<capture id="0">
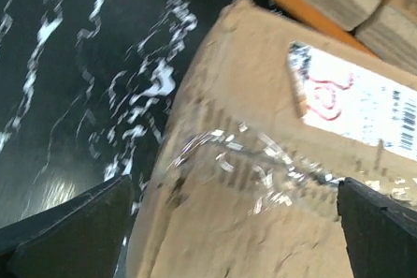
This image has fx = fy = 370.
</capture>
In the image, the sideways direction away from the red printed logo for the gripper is left.
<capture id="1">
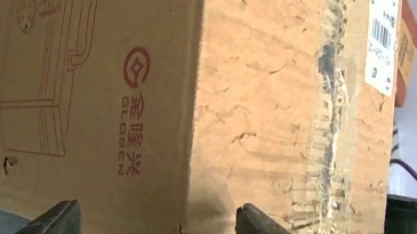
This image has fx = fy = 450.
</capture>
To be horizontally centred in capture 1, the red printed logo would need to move right.
